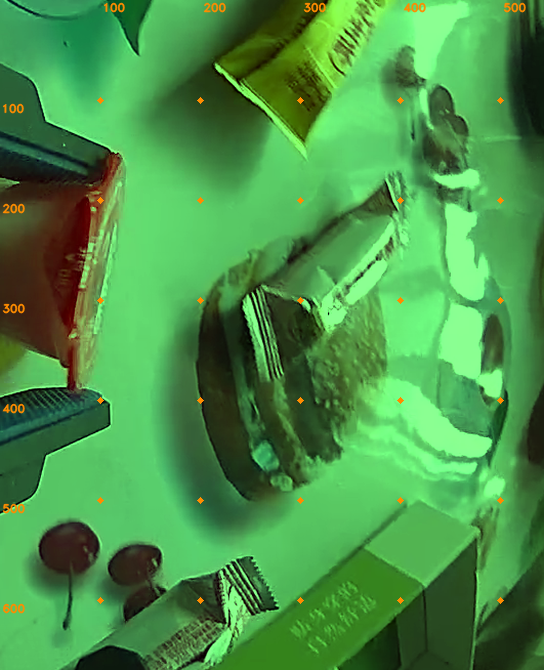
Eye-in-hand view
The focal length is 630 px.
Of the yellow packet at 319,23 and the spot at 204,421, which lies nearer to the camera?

The yellow packet at 319,23, I think.

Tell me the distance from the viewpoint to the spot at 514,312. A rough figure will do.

Around 310 mm.

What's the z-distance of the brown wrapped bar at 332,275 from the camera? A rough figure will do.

Estimated at 187 mm.

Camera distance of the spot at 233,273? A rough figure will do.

Its depth is about 184 mm.

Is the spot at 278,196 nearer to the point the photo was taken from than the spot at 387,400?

Yep.

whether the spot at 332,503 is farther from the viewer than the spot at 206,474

Yep.

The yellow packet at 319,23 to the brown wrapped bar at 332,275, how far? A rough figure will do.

Around 73 mm, point to point.

